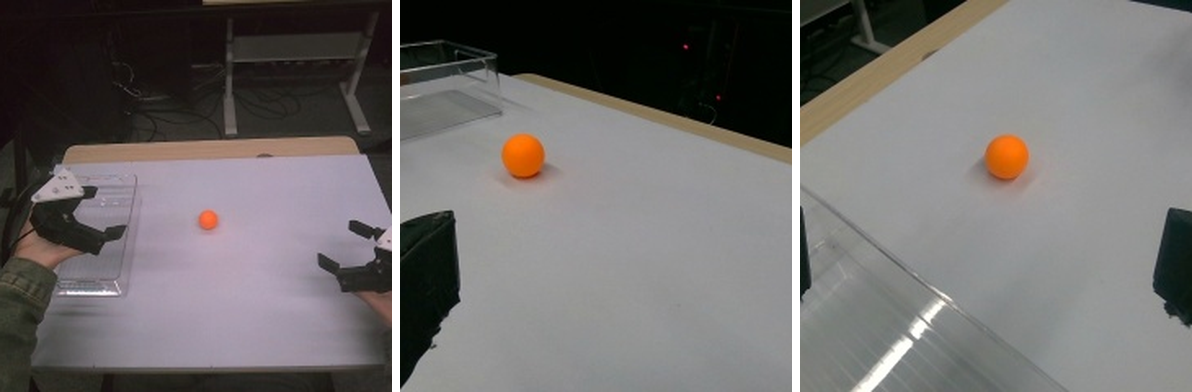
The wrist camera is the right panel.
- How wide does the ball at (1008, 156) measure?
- Somewhere near 4.1 centimetres.
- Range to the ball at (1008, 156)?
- Estimated at 31.8 centimetres.
